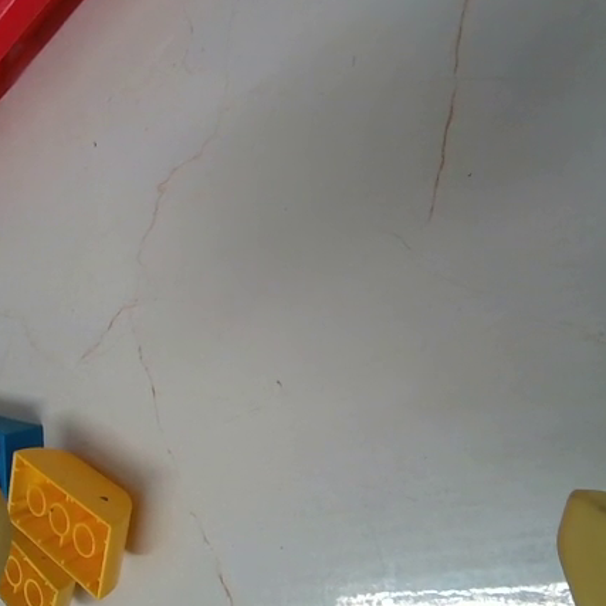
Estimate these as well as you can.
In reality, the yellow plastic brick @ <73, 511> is 39 millimeters wide.
